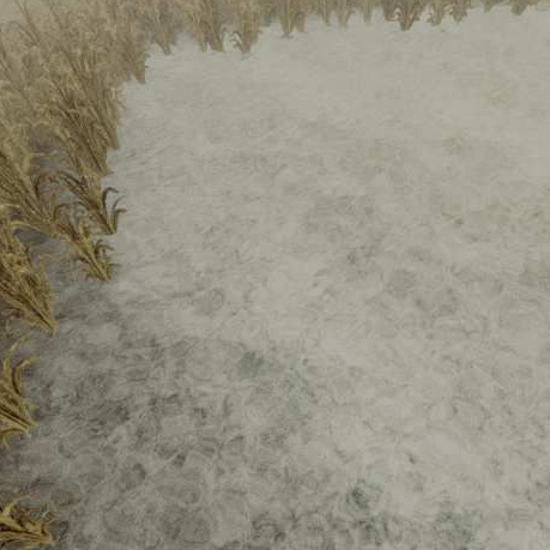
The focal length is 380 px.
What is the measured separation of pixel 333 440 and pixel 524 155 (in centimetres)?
607

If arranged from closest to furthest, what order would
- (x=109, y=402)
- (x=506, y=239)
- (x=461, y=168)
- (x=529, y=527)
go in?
(x=529, y=527) → (x=109, y=402) → (x=506, y=239) → (x=461, y=168)

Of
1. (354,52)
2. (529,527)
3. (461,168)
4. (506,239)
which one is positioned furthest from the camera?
(354,52)

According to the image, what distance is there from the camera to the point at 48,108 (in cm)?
611

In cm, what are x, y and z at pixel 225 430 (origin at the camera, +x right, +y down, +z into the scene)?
(-49, 160, 397)

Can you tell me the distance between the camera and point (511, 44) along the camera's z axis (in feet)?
30.0

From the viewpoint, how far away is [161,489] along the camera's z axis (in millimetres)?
3678

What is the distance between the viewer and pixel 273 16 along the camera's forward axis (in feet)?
39.4

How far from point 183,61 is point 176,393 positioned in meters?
9.56

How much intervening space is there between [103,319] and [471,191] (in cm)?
582

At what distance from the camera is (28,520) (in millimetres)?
3387

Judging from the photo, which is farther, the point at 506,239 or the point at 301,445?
the point at 506,239

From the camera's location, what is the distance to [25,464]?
4.01 meters

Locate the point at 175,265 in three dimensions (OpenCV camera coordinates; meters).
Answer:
(-1.39, -0.13, 5.62)

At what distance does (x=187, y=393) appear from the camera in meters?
4.29

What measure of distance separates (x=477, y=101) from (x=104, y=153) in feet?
24.5

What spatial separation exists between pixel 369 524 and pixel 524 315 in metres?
3.00

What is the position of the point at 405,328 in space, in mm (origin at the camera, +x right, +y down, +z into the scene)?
(1587, 651, 4490)

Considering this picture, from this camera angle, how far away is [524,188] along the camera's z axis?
19.5 feet

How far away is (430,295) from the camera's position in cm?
477

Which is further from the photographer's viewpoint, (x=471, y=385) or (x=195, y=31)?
(x=195, y=31)

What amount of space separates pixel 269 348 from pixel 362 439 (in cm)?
146
